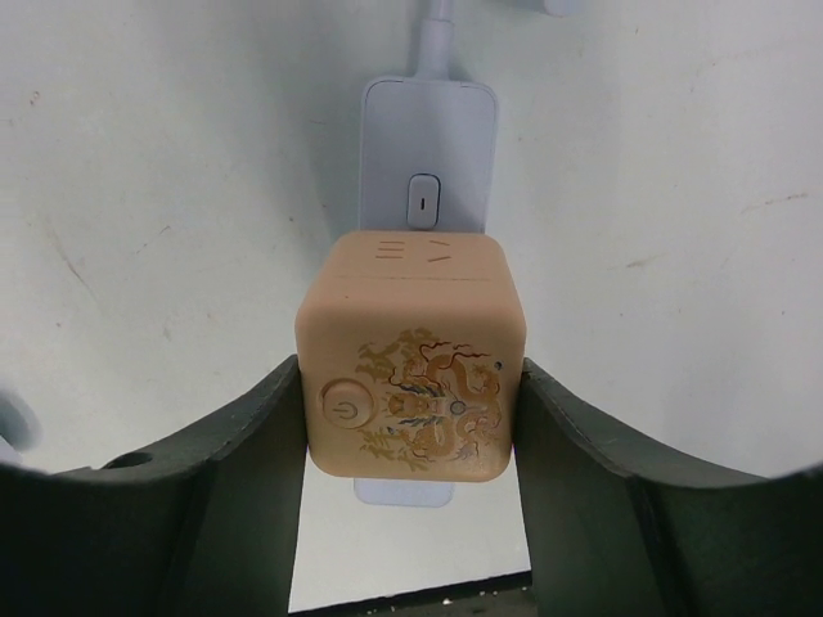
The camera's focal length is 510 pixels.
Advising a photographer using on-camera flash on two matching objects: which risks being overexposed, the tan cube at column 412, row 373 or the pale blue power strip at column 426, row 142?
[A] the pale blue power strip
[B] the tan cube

B

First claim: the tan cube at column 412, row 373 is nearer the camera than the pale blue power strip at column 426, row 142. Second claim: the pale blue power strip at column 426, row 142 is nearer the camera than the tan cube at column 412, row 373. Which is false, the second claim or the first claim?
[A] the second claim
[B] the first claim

A

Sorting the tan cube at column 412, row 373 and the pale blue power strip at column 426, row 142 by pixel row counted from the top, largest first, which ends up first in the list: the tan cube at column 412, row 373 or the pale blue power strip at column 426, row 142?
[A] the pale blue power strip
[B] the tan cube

B

